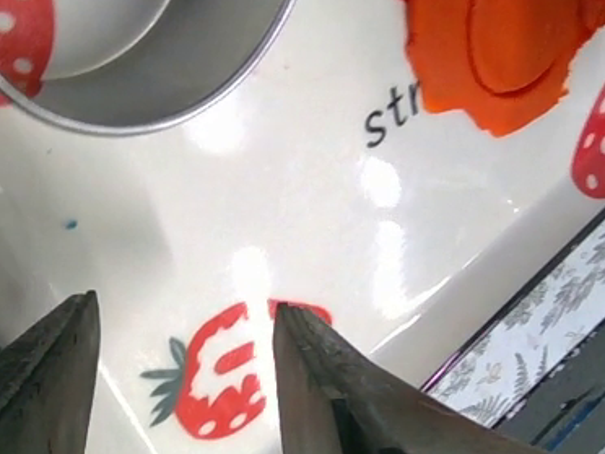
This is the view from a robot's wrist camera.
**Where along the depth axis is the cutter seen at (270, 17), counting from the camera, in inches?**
5.4 inches

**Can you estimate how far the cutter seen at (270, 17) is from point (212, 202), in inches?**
2.2 inches

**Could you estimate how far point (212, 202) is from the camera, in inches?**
7.0 inches

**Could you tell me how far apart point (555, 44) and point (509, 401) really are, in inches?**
7.1 inches

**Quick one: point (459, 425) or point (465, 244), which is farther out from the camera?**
point (465, 244)

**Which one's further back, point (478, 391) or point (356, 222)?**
point (478, 391)

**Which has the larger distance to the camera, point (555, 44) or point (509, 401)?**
point (509, 401)

